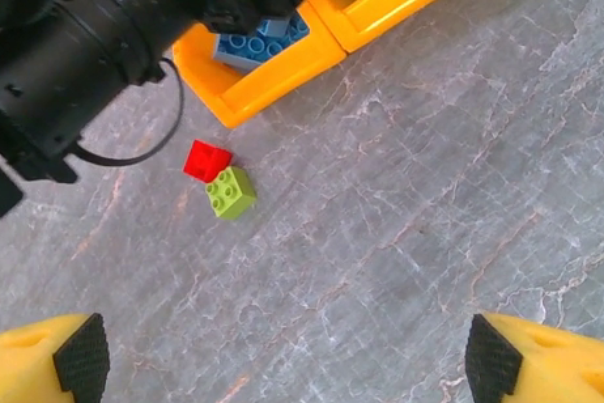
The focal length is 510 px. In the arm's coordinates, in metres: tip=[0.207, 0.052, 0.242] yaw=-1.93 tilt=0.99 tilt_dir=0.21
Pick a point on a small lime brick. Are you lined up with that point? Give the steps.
Small lime brick: at (233, 192)
Where the gripper would land, going straight down: (568, 324)
Offset right in the picture ≈ -0.222 m
Offset up in the picture ≈ 0.099 m
Picture right, in the arm's axes = (cos(yaw), sin(yaw)) = (cos(-1.93), sin(-1.93)) = (-0.352, -0.936)
Picture up, in the arm's axes = (-sin(yaw), cos(yaw)) = (0.936, -0.352)
Move = offset right × picture right + offset up × picture up = -0.222 × (-0.352, -0.936) + 0.099 × (0.936, -0.352) = (0.171, 0.173) m
New position = tip + move = (0.207, 0.052) + (0.171, 0.173) = (0.378, 0.225) m
Length of the move = √(0.171² + 0.173²) = 0.243 m
Lined up (within 0.02 m)? 0.243 ≥ 0.02, so no
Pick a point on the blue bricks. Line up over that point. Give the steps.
Blue bricks: at (259, 46)
Where the gripper would land, going straight down: (568, 324)
Offset right in the picture ≈ -0.182 m
Offset up in the picture ≈ 0.209 m
Picture right, in the arm's axes = (cos(yaw), sin(yaw)) = (cos(-1.93), sin(-1.93)) = (-0.352, -0.936)
Picture up, in the arm's axes = (-sin(yaw), cos(yaw)) = (0.936, -0.352)
Move = offset right × picture right + offset up × picture up = -0.182 × (-0.352, -0.936) + 0.209 × (0.936, -0.352) = (0.260, 0.097) m
New position = tip + move = (0.207, 0.052) + (0.260, 0.097) = (0.467, 0.149) m
Length of the move = √(0.260² + 0.097²) = 0.278 m
Lined up before the move (within 0.02 m)? 0.278 ≥ 0.02, so no
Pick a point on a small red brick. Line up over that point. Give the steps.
Small red brick: at (207, 158)
Where the gripper would land, going straight down: (568, 324)
Offset right in the picture ≈ -0.255 m
Offset up in the picture ≈ 0.134 m
Picture right, in the arm's axes = (cos(yaw), sin(yaw)) = (cos(-1.93), sin(-1.93)) = (-0.352, -0.936)
Picture up, in the arm's axes = (-sin(yaw), cos(yaw)) = (0.936, -0.352)
Move = offset right × picture right + offset up × picture up = -0.255 × (-0.352, -0.936) + 0.134 × (0.936, -0.352) = (0.215, 0.192) m
New position = tip + move = (0.207, 0.052) + (0.215, 0.192) = (0.422, 0.244) m
Length of the move = √(0.215² + 0.192²) = 0.288 m
Lined up before the move (within 0.02 m)? 0.288 ≥ 0.02, so no
